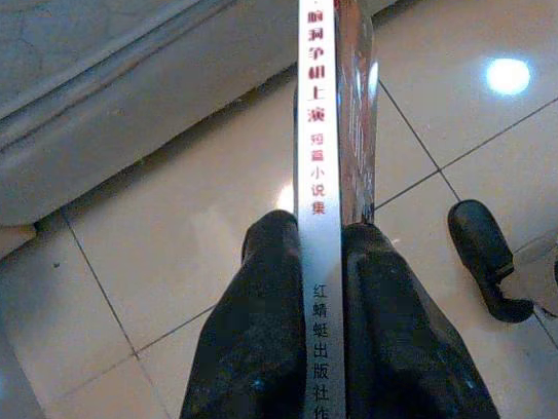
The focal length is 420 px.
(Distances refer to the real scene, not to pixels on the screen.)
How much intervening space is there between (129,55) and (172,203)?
1.053ft

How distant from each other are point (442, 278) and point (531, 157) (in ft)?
0.77

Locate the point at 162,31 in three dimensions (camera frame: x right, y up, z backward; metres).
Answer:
(-0.112, 0.172, -0.401)

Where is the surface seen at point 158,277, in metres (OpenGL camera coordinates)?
(-0.196, -0.112, -0.691)

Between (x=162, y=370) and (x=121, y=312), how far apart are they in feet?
0.37

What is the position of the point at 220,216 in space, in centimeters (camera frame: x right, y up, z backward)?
(-9.5, -1.1, -68.7)

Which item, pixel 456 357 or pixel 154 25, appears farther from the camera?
pixel 154 25

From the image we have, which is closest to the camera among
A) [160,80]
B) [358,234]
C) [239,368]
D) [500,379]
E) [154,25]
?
[239,368]

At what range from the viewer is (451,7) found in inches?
26.30

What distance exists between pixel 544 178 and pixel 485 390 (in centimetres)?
68.8

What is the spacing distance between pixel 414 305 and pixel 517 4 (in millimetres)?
780

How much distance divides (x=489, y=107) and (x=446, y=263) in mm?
258

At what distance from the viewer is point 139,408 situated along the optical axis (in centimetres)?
67.5

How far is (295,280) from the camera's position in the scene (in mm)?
70

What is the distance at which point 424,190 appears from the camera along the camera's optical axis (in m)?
0.65

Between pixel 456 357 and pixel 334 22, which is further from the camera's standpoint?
pixel 334 22

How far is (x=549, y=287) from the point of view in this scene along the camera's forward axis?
1.331 ft

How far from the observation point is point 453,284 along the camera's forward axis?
0.64 m

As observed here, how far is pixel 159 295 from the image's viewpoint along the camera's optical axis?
0.69 m

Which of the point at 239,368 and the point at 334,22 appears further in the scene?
the point at 334,22

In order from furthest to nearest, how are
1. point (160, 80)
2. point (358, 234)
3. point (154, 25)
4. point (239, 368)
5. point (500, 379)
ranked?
point (500, 379) > point (160, 80) > point (154, 25) > point (358, 234) > point (239, 368)

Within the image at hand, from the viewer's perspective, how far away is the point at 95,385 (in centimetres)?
68.3

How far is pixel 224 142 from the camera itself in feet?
2.27
